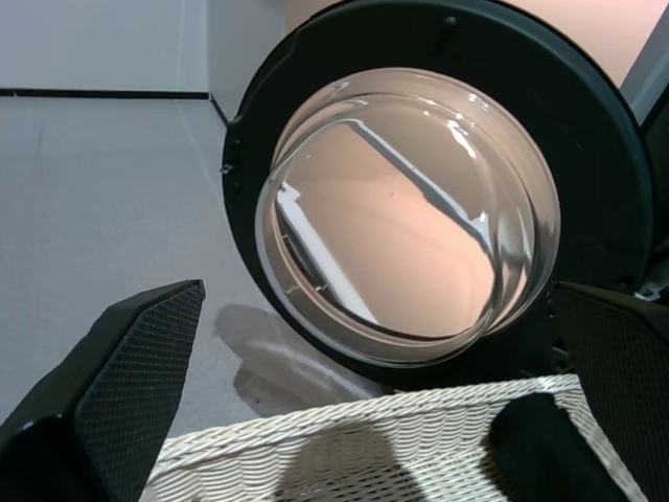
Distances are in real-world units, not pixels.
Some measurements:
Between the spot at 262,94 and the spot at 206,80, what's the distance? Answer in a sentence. The spot at 262,94 and the spot at 206,80 sit about 128.3 cm from each other.
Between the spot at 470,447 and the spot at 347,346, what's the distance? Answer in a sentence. The spot at 470,447 and the spot at 347,346 sit about 14.8 cm from each other.
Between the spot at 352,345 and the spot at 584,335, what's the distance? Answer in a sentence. The spot at 352,345 and the spot at 584,335 sit about 34.4 cm from each other.
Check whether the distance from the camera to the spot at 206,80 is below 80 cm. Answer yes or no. No
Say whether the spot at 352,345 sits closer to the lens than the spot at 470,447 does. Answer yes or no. No
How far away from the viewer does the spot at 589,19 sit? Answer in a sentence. The range from the camera to the spot at 589,19 is 34.8 cm.
